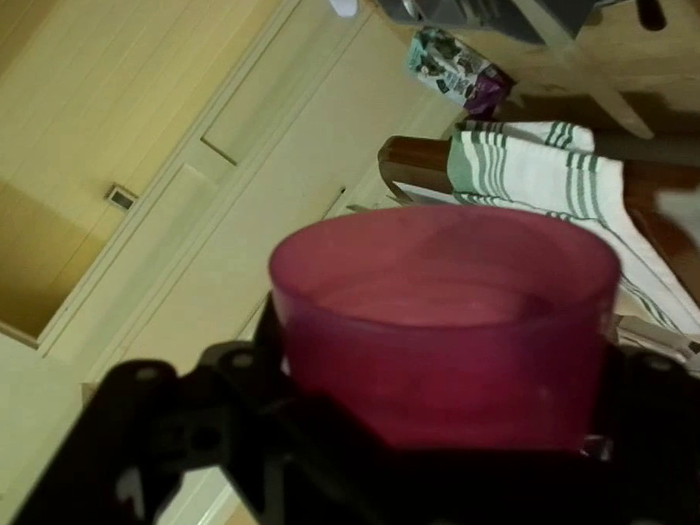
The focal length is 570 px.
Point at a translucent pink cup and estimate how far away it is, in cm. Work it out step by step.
Position in the image: (425, 366)
Edges: (281, 324), (601, 329)
Span in the image = √((601 - 281)² + (329 - 324)²) = 320 px
Real span ≈ 6.8 cm
Distance from the camera = focal length × real span / span in the image = 570 × 6.8 / 320 = 12.1 cm
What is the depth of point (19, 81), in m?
2.448
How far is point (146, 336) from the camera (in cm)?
193.1
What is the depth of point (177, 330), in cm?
196.6
